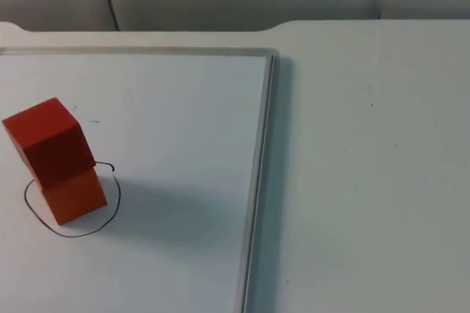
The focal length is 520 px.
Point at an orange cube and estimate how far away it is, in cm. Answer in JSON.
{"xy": [79, 195], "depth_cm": 47.7}
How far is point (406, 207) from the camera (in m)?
0.490
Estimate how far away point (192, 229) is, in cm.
48.3
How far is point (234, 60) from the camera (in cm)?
65.8
